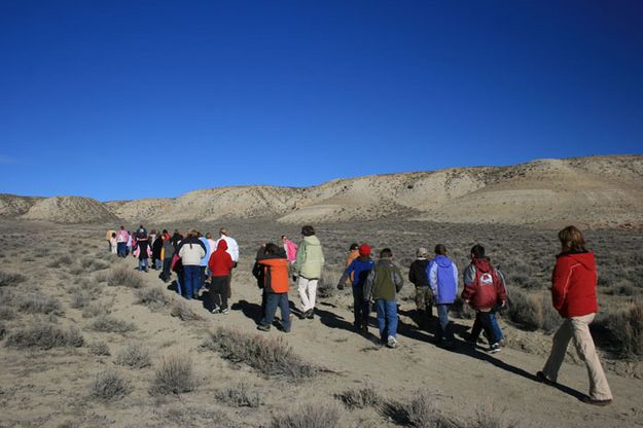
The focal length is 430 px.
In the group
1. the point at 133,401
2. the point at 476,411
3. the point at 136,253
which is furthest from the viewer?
the point at 136,253

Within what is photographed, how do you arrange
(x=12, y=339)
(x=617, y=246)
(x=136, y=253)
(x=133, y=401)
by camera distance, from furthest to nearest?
(x=617, y=246) → (x=136, y=253) → (x=12, y=339) → (x=133, y=401)

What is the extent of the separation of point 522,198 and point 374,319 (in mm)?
70611

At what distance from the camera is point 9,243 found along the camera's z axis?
1153 inches

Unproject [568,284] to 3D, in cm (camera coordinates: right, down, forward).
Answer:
(271, 77, 468)

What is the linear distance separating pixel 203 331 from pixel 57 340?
222 cm

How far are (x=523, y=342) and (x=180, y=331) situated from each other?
6.02 m

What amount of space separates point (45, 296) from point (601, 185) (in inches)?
3220

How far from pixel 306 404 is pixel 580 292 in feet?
10.5

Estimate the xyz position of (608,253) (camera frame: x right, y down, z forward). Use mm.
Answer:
(14827, 2046, 22000)

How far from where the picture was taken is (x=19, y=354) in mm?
5957

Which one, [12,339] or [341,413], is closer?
[341,413]

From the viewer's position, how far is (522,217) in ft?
210

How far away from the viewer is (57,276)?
570 inches

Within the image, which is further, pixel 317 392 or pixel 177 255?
pixel 177 255

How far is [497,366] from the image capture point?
5961 mm

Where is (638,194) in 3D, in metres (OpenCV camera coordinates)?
(48.69, -2.92, 65.44)

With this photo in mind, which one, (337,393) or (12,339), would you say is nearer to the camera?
(337,393)

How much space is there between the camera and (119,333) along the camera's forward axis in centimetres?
744

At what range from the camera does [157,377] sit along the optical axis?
4.96 meters

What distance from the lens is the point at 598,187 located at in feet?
231

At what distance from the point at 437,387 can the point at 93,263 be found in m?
16.3

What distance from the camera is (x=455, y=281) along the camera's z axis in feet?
23.1
